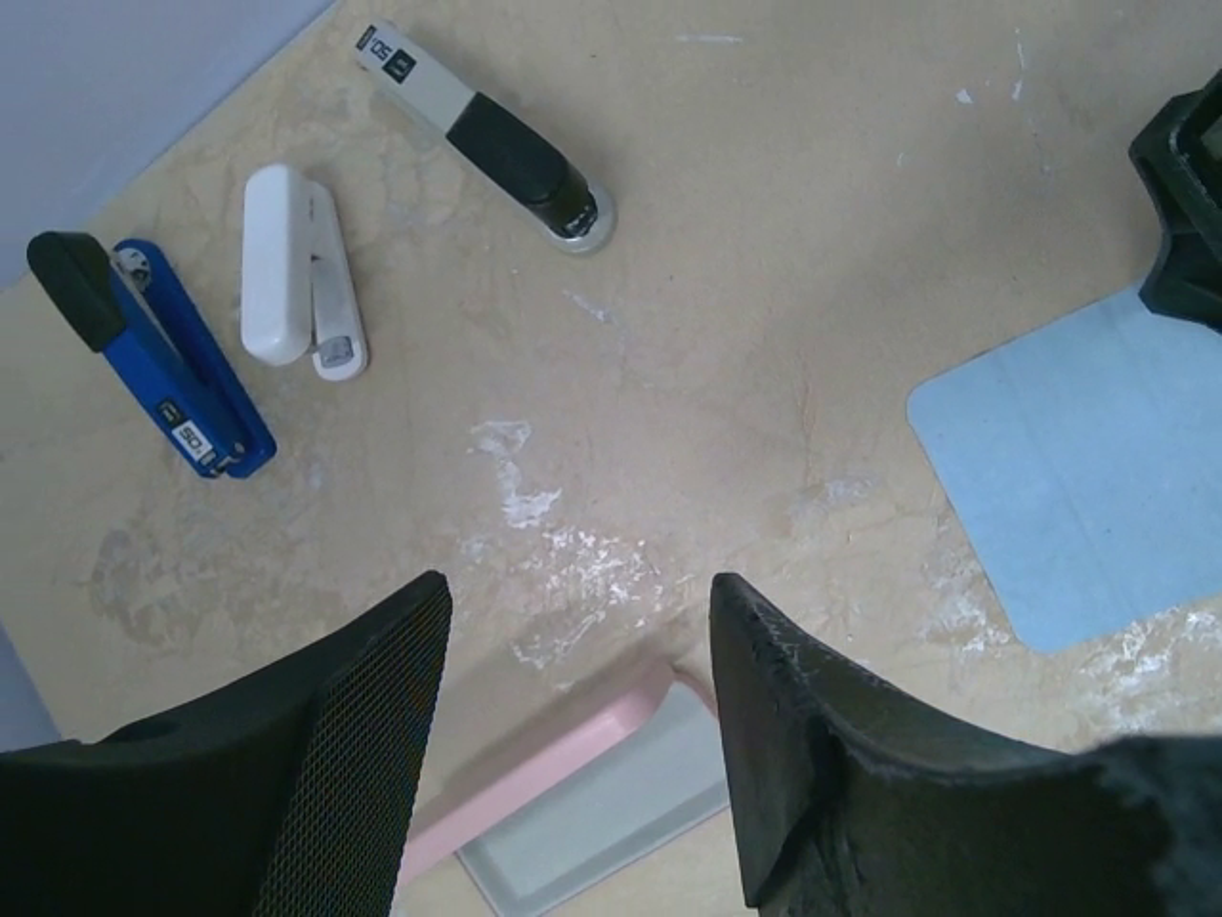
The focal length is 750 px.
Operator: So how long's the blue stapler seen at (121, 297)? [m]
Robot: Looks like 0.149 metres.
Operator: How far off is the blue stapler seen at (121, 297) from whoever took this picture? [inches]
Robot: Looks like 15.0 inches.
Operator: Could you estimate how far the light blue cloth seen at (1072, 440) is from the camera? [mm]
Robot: Approximately 329 millimetres.
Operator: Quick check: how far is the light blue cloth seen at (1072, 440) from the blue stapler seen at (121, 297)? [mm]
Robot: Looks like 470 millimetres.
